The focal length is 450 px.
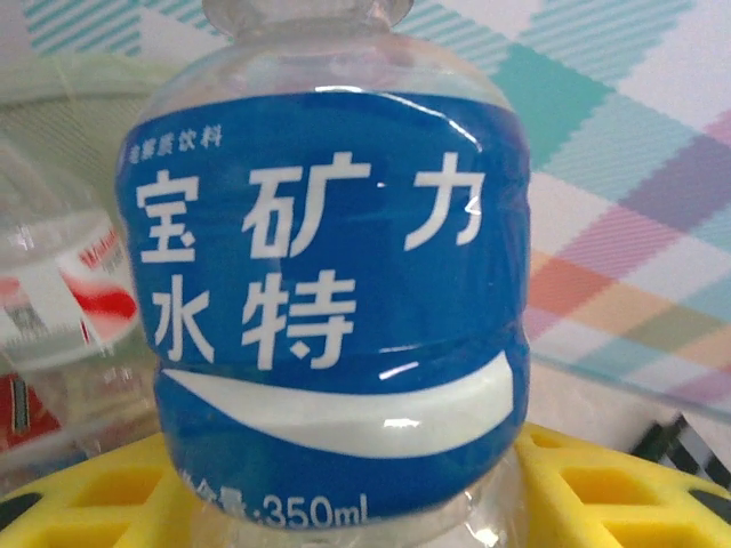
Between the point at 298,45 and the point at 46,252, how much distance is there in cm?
17.5

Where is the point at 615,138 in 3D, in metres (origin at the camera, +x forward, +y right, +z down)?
(0.369, 0.212, -0.114)

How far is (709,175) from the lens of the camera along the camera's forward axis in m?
0.385

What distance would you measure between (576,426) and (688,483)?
0.597 m

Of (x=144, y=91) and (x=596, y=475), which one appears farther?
(x=144, y=91)

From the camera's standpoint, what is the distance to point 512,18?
0.305 meters

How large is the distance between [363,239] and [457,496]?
0.124ft

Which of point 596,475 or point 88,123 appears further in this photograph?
point 88,123

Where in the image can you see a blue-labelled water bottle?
(330,287)

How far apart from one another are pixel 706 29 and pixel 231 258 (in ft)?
1.252

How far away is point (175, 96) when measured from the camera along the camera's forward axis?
6.1cm

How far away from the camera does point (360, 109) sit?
0.055 metres

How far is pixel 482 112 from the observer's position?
62 mm

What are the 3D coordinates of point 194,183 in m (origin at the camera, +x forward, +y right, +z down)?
(0.057, -0.021, -0.012)

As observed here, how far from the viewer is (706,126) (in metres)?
0.350

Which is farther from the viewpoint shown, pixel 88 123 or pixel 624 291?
pixel 624 291

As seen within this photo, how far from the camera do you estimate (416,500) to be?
5.7 cm

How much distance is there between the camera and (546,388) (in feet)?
1.978
